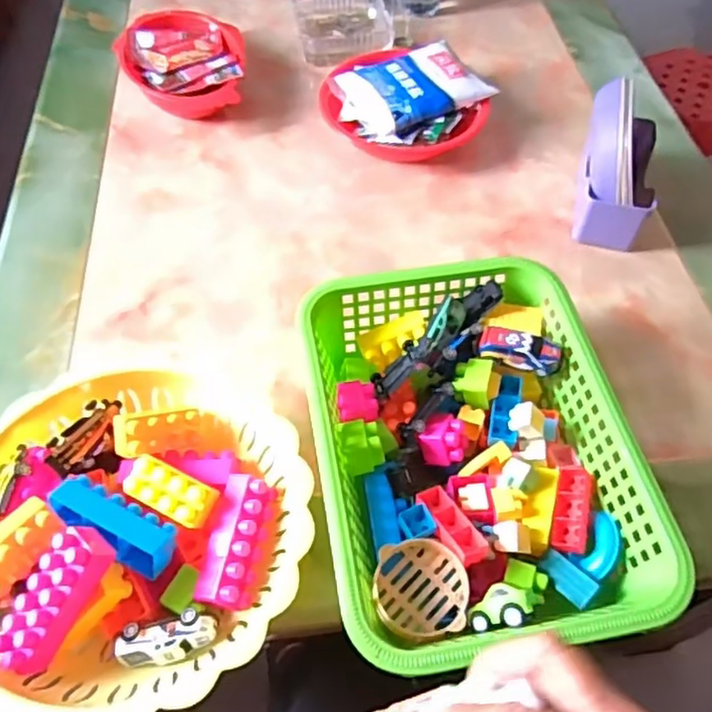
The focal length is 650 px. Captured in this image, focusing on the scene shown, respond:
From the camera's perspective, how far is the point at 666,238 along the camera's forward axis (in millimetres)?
676

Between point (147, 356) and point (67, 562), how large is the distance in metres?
0.227

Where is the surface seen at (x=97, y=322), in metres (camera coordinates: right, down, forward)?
(-0.242, -0.031, 0.606)

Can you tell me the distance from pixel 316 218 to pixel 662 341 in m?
0.360

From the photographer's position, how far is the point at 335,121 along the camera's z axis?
0.736 m

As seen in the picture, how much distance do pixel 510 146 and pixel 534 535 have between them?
47.8 cm

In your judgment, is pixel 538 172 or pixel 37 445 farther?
pixel 538 172

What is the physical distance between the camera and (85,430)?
0.482 m

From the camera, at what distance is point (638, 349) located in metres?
0.600

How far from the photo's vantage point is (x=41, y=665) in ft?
1.336

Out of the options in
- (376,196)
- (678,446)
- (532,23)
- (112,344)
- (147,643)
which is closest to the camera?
(147,643)

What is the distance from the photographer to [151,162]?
28.99 inches

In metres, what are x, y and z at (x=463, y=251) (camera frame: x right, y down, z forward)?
(0.110, -0.108, 0.666)

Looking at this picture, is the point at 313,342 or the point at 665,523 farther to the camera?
the point at 313,342

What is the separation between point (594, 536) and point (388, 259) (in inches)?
12.77

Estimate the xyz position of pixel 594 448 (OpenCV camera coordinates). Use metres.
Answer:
(0.176, 0.068, 0.478)

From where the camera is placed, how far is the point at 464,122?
73.5 cm

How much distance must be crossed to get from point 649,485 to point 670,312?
0.248 meters

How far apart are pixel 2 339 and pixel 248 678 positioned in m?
0.552

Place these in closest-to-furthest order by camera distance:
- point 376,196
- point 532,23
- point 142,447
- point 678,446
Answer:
1. point 142,447
2. point 678,446
3. point 376,196
4. point 532,23

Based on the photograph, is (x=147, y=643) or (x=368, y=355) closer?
(x=147, y=643)

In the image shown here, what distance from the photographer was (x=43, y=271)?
634 millimetres

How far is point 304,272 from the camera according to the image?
63.2 centimetres
